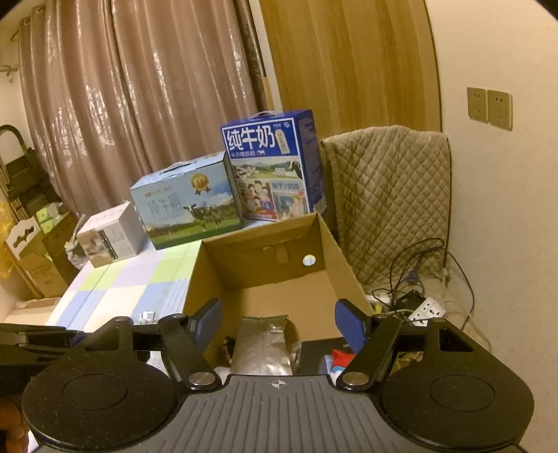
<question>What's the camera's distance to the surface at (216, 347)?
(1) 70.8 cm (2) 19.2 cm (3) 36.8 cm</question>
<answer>(3) 36.8 cm</answer>
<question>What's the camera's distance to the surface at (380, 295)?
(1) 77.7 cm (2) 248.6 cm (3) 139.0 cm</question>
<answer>(1) 77.7 cm</answer>
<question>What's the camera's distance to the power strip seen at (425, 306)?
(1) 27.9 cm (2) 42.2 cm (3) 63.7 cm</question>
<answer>(3) 63.7 cm</answer>
